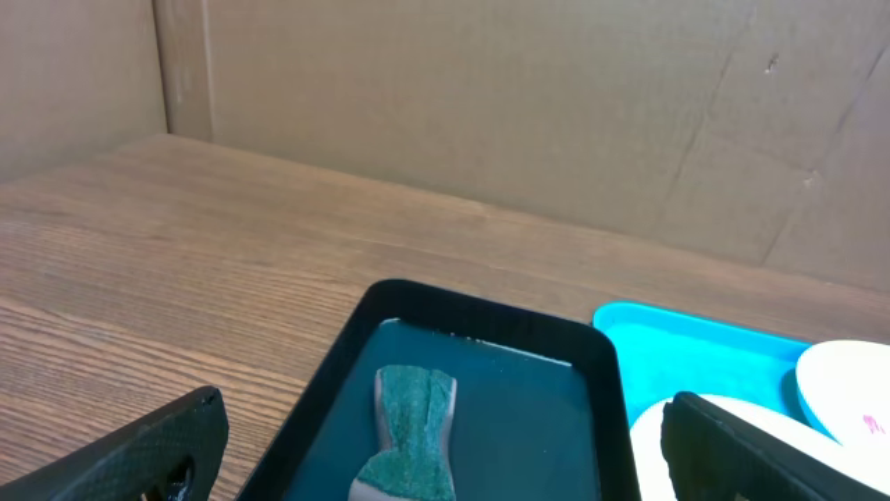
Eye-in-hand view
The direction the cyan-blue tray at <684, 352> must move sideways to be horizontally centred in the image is left.
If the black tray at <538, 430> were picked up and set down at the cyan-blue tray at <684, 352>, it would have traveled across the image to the right.
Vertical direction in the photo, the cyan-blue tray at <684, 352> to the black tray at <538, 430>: down.
